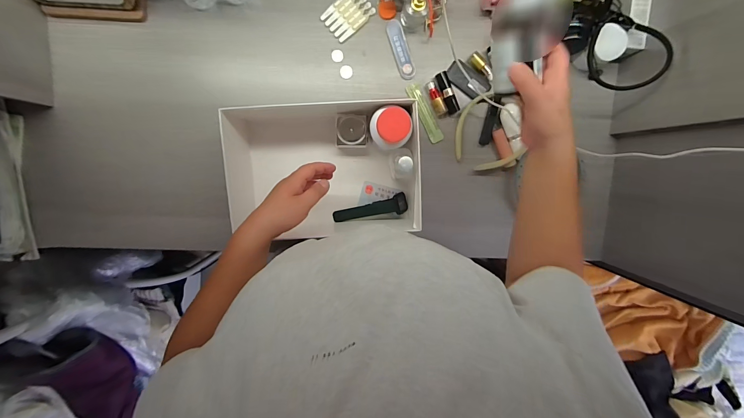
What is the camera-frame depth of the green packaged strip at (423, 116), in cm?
58.9
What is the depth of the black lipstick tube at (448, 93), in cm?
58.6
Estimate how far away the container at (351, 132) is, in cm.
56.3
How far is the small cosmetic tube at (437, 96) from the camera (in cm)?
58.1
